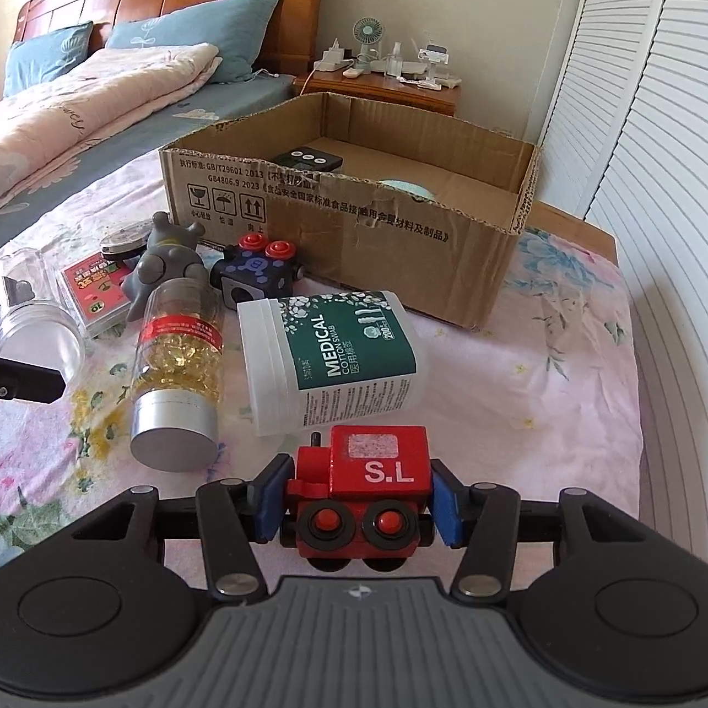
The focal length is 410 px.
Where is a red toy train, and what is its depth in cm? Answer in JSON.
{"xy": [356, 498], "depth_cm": 11.1}
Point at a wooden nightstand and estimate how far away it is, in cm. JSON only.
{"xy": [374, 86], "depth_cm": 96.8}
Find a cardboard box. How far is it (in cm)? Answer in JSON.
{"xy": [360, 232], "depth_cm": 23.2}
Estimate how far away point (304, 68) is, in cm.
107.1
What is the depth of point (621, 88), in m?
0.553
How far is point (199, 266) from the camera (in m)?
0.226
